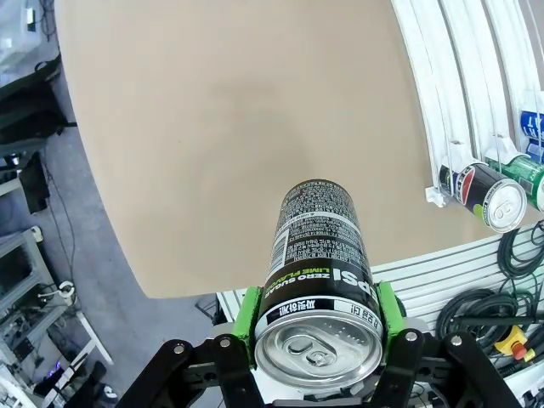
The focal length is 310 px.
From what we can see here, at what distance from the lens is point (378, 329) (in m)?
0.103

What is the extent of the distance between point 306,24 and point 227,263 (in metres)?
0.366

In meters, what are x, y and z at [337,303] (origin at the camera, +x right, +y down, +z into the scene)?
(0.024, 0.034, 0.104)

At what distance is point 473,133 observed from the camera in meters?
0.349

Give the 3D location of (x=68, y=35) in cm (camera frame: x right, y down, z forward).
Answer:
(-33.3, -28.3, 37.5)

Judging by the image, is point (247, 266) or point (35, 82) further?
point (35, 82)

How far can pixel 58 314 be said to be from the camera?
162.8 centimetres

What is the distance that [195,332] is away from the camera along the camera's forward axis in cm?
171.6

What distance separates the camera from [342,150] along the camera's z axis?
1.289ft

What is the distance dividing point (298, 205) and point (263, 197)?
255 mm

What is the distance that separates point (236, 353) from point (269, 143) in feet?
1.093

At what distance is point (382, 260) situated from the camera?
44.1 centimetres

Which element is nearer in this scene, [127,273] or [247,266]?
[247,266]

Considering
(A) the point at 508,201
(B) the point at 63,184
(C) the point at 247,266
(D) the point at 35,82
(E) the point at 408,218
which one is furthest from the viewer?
(B) the point at 63,184

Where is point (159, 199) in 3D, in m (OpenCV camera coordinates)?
(-0.169, -0.012, 0.452)

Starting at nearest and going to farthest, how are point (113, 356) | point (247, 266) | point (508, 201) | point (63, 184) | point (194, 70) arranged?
point (508, 201), point (194, 70), point (247, 266), point (63, 184), point (113, 356)

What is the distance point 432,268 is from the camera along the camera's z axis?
0.590 meters

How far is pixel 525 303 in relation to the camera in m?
0.586

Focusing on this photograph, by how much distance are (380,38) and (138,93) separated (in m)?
0.340

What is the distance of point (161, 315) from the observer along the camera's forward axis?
5.624 feet

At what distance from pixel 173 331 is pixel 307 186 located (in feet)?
6.042

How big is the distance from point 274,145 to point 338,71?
129 millimetres
